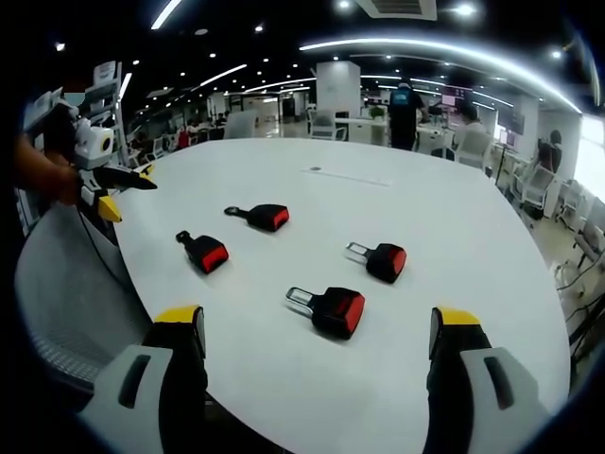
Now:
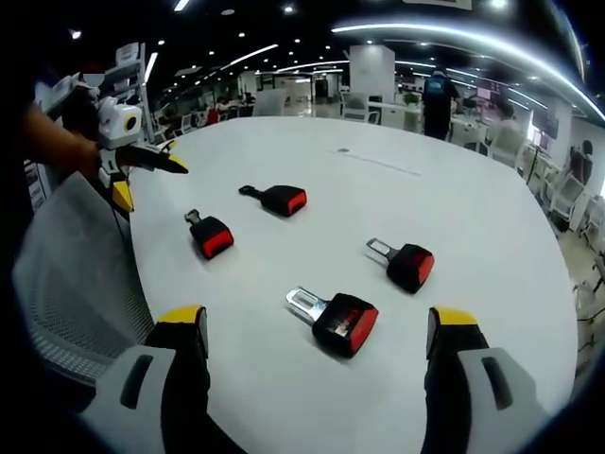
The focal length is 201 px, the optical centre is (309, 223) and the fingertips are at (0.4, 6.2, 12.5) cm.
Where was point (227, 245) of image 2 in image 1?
[223, 260]
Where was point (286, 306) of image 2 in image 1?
[285, 305]
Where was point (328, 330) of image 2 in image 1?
[326, 316]
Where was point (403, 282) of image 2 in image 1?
[381, 274]
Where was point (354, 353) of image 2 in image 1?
[350, 333]
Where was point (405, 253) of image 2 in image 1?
[380, 251]
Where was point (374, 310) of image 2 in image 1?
[362, 297]
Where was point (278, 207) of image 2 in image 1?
[264, 223]
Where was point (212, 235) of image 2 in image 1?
[208, 251]
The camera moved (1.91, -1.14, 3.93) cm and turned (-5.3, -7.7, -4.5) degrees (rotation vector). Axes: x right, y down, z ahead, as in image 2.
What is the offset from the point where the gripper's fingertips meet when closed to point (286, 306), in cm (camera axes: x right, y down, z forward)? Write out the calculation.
In image 1: (285, 305)
Lens distortion: small
Without the rotation = (285, 305) rotated by (5.3, 7.7, 4.5) degrees = (307, 282)
Shift in y = 282 - 306 = -24 px
Pixels from centre = 282 - 223 = 59 px
Depth = (focal length × move down - pixels from centre × move ahead) / shift = (201 × (-1.14) - 59 × 3.93) / (-24) = (-229.14 - 231.87) / (-24) = -461.01 / (-24) = 19.2 cm
Right of the camera ≈ -2.3 cm
Down from the camera ≈ 8.6 cm
From the fingertips = (right, down, depth) - fingertips = (-2.3, 8.6, 19.2) - (0.4, 6.2, 12.5) = (-2.7, 2.4, 6.7) cm
Between the fingers? no
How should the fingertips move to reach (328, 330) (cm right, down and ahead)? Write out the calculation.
In image 1: (326, 316)
Lens distortion: too large to triangulate
Estimated depth ≈ 14.8 cm
Right of the camera ≈ 1.5 cm
Down from the camera ≈ 8.8 cm
From the fingertips = (right, down, depth) - fingertips = (1.5, 8.8, 14.8) - (0.4, 6.2, 12.5) = (1.1, 2.6, 2.3) cm
Between the fingers? no
